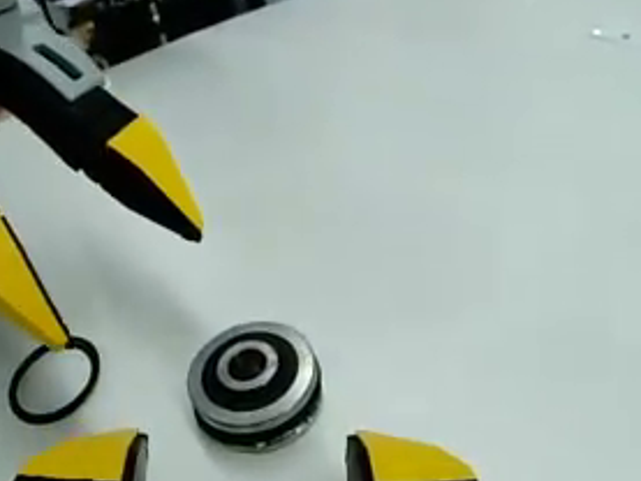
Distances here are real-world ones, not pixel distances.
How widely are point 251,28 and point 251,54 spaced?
0.363 feet

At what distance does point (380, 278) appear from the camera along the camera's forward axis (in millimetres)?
199

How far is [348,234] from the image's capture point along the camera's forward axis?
22.3 cm

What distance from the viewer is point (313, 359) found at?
15.1cm

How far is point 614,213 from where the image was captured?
0.203 meters

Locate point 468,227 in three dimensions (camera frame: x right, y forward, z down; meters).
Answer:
(0.067, 0.214, -0.005)

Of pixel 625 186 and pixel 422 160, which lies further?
pixel 422 160

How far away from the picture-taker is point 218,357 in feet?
0.507

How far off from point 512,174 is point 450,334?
0.107m

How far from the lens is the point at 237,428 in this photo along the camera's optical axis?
0.138m

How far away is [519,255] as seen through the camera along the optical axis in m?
0.196

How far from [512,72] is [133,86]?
35.4 cm

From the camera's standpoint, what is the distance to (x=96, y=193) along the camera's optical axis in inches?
11.47

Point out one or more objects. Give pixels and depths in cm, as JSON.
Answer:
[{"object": "wheel", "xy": [258, 385], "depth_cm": 14.2}]

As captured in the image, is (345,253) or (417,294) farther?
(345,253)

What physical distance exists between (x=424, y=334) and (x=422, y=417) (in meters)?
0.034

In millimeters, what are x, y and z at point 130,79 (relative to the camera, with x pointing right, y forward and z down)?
(-199, 470, -170)

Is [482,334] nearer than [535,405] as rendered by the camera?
No
